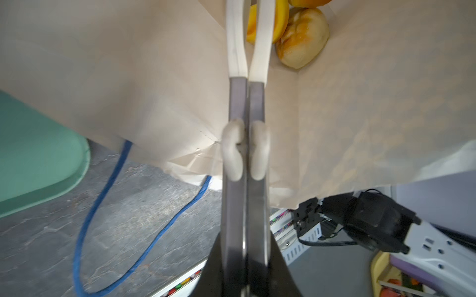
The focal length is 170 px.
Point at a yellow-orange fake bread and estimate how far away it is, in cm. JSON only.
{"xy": [303, 40], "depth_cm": 21.5}
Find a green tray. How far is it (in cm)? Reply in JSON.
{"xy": [45, 157], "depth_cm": 18.1}
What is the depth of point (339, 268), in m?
0.46
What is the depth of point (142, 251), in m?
0.24
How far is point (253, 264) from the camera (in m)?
0.06
